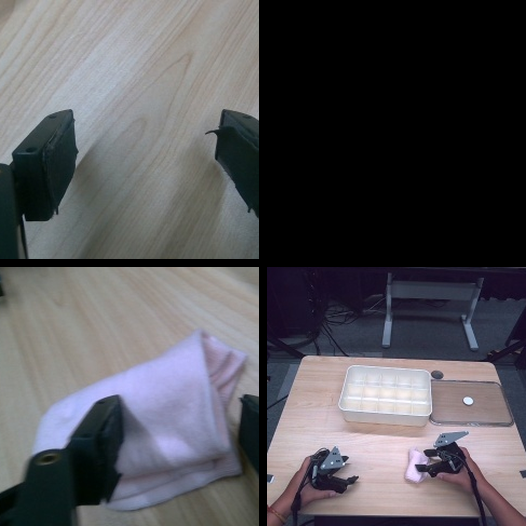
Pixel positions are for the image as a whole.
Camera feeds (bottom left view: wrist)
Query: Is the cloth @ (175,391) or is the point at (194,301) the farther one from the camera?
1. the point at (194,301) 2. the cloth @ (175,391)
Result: 1
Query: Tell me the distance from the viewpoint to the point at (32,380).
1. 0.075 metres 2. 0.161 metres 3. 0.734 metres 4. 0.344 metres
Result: 2
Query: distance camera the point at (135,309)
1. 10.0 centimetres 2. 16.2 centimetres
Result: 2
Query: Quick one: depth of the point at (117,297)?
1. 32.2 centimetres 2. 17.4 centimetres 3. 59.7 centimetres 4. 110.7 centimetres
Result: 2
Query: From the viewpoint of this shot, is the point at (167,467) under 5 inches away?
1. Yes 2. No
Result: 1
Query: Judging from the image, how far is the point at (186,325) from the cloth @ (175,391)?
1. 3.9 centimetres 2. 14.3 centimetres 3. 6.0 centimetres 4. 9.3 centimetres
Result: 3
